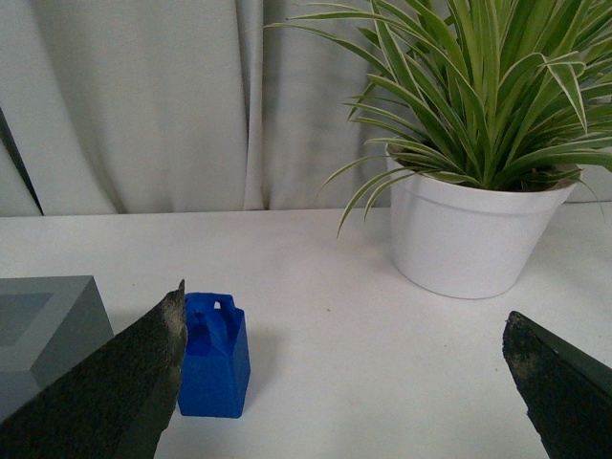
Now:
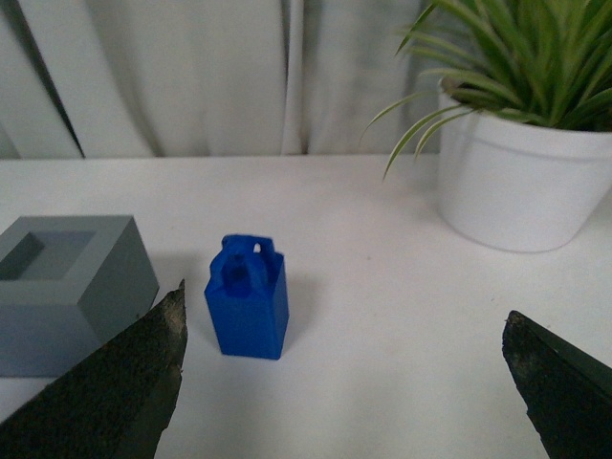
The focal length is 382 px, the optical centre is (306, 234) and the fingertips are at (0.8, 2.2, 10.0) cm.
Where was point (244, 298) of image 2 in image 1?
[204, 356]
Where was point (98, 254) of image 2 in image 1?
[54, 317]
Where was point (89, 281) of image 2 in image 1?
[44, 345]
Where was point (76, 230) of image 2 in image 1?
[31, 293]
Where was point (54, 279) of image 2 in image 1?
[5, 345]
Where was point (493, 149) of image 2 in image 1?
[436, 206]
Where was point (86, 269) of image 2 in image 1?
[41, 333]
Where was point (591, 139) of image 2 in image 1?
[518, 197]
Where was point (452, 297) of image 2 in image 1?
[408, 345]
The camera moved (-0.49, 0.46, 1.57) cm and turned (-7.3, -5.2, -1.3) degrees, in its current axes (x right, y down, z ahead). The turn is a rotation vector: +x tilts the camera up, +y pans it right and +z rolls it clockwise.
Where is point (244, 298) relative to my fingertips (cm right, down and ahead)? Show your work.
Same point in image 1: (204, 356)
Lens distortion: small
Corrected for the turn = (204, 356) rotated by (7.3, 5.2, 1.3) degrees = (241, 301)
Disparity in x = 241 − 244 = -3 px, too small to triangulate
Depth by eye ≈ 24.6 cm
Right of the camera = (x − centre x) × depth ÷ focal length = (244 − 306) × 24.6 ÷ 382 = -4.0 cm
Down from the camera = (y − centre y) × depth ÷ focal length = (298 − 234) × 24.6 ÷ 382 = 4.1 cm
From the fingertips = (right, down, depth) − fingertips = (-4.0, 4.1, 24.6) − (0.8, 2.2, 10.0) = (-4.8, 1.9, 14.6) cm
Between the fingers? no
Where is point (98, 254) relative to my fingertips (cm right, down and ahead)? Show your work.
Same point in image 1: (54, 317)
Lens distortion: small
Corrected for the turn = (54, 317) rotated by (7.3, 5.2, 1.3) degrees = (104, 259)
Disparity in x = 104 − 98 = 6 px, too small to triangulate
Depth by eye ≈ 25.5 cm
Right of the camera = (x − centre x) × depth ÷ focal length = (98 − 306) × 25.5 ÷ 382 = -13.9 cm
Down from the camera = (y − centre y) × depth ÷ focal length = (254 − 234) × 25.5 ÷ 382 = 1.3 cm
From the fingertips = (right, down, depth) − fingertips = (-13.9, 1.3, 25.5) − (0.8, 2.2, 10.0) = (-14.7, -0.9, 15.5) cm
Between the fingers? no
